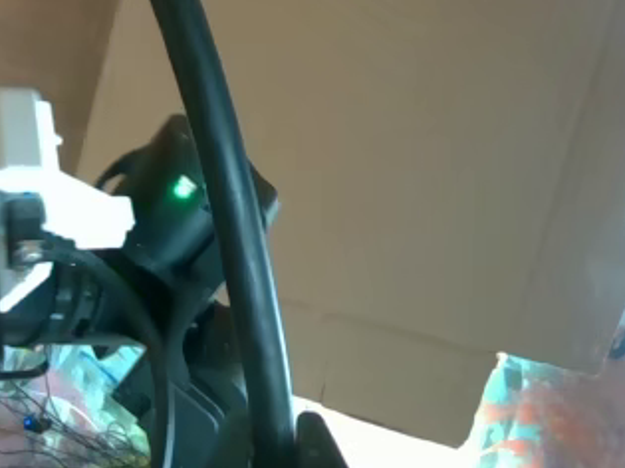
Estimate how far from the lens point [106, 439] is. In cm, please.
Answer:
Approximately 244.8 cm
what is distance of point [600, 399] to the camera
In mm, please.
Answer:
Approximately 2388 mm
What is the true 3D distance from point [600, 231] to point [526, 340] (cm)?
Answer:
Approximately 17.6 cm
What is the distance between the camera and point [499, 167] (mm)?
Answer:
Approximately 862 mm
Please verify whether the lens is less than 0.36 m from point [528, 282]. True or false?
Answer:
False
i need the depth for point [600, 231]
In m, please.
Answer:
Approximately 0.868 m
